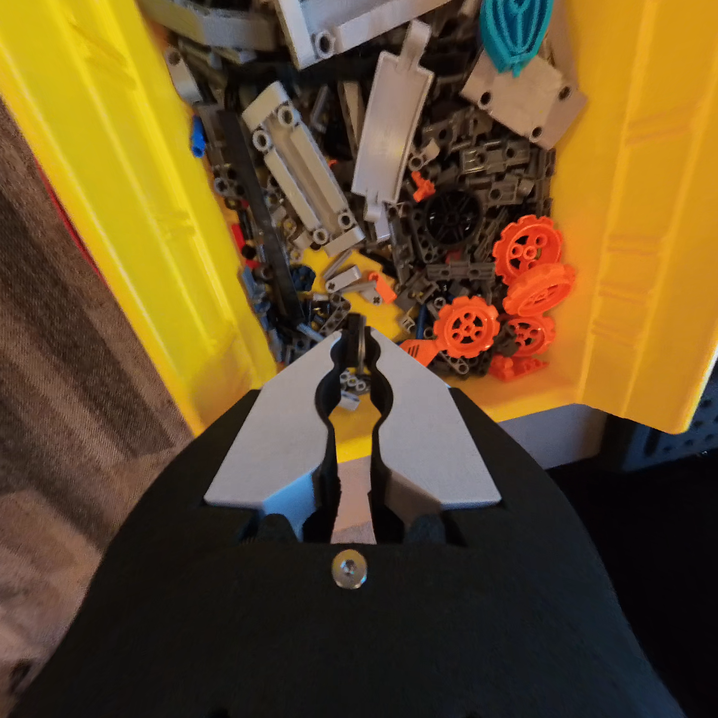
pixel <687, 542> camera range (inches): 9.5
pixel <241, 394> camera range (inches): 5.4
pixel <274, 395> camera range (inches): 3.7
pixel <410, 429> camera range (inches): 3.2
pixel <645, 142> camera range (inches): 5.0
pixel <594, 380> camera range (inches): 7.3
